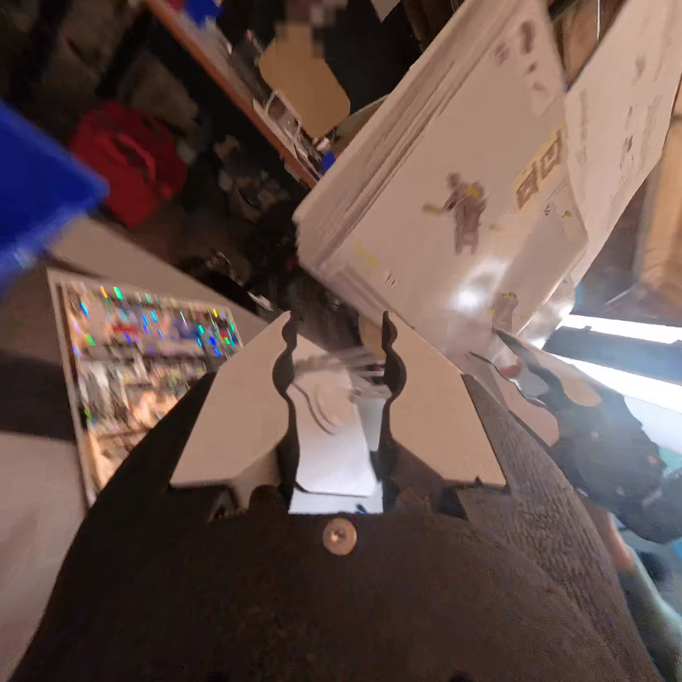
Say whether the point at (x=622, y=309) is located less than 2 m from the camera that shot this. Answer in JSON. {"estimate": false}
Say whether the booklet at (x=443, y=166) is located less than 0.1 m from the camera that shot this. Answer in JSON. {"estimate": false}
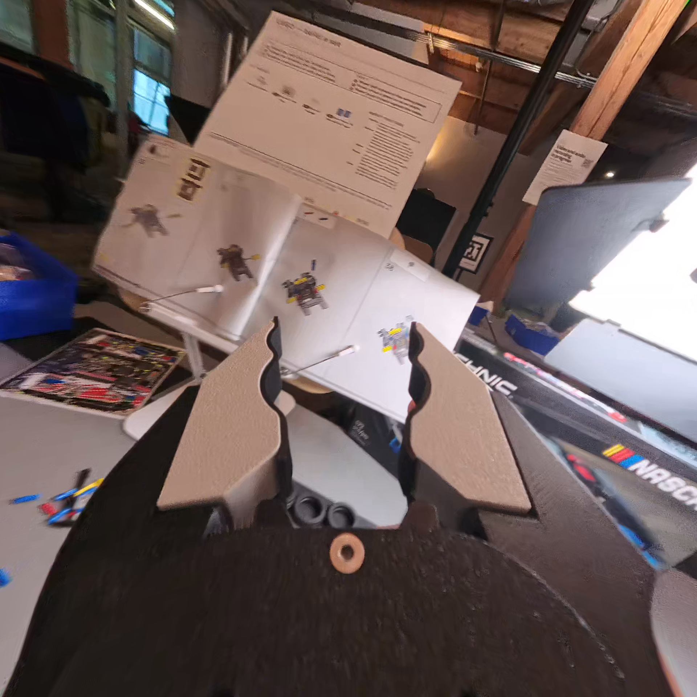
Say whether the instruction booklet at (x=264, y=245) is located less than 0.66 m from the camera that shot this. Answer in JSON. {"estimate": true}
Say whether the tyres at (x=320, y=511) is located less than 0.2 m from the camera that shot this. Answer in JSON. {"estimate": false}
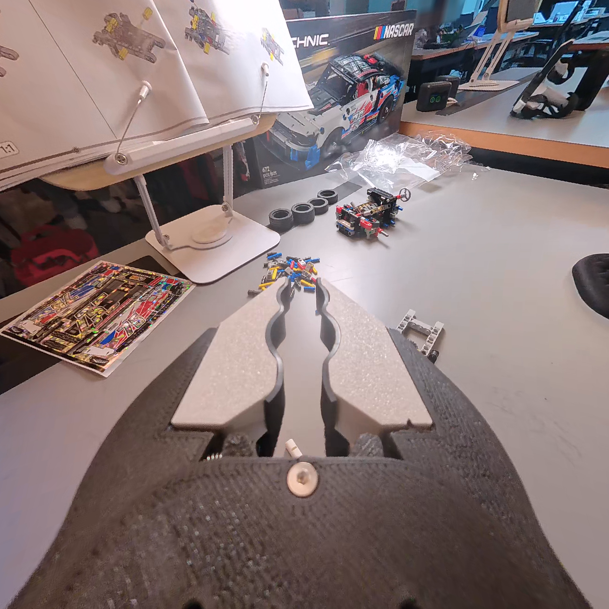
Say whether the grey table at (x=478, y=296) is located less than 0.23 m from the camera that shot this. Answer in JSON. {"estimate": false}
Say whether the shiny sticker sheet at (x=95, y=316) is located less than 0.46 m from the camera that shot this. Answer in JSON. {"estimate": true}
